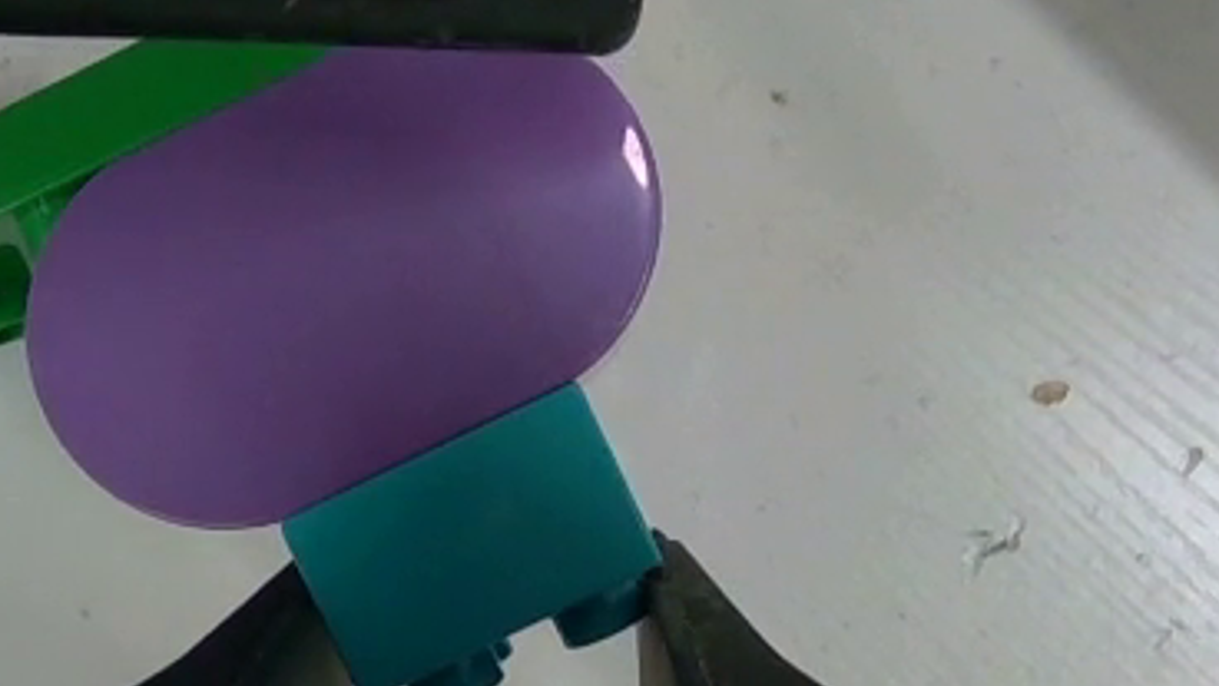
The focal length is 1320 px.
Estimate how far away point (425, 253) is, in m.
0.121
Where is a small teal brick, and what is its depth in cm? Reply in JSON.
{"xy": [511, 528], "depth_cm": 12.3}
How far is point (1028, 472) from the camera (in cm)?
21.7
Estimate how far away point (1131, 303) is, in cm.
21.7
